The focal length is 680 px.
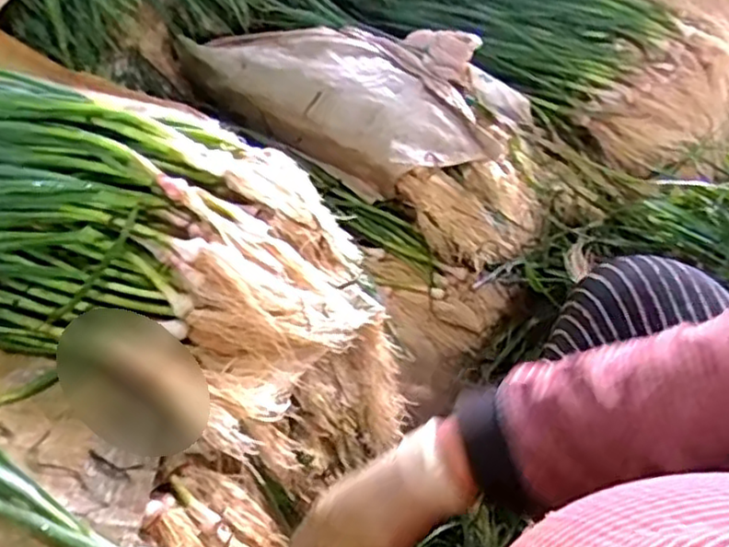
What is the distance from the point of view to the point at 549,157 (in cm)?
101.1

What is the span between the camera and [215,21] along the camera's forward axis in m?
1.104

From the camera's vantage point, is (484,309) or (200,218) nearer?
(200,218)

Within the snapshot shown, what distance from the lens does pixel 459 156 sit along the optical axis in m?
0.856

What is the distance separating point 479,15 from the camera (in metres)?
1.097

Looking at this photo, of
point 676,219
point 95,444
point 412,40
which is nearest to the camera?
point 95,444

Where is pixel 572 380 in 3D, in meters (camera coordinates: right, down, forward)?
(0.118, 0.061, 0.386)

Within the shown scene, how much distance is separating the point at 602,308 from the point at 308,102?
564 mm

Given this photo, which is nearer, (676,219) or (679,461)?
(679,461)

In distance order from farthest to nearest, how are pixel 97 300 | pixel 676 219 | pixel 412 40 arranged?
1. pixel 412 40
2. pixel 676 219
3. pixel 97 300

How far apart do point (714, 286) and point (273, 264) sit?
346mm

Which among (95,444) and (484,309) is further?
(484,309)

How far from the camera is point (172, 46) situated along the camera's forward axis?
1.115 metres

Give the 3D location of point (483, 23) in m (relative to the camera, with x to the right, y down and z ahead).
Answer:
(0.190, -0.399, 1.088)

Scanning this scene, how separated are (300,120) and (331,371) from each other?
1.447 ft

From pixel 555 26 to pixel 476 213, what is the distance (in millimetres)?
422

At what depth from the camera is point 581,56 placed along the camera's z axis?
3.444 feet

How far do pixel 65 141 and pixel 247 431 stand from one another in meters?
0.285

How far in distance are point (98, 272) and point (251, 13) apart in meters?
0.687

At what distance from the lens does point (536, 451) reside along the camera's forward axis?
0.375 m

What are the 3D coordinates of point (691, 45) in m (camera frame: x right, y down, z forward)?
(0.487, -0.339, 1.014)

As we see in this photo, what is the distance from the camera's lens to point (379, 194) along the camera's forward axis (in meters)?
0.911

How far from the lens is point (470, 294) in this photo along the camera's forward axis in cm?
87.1
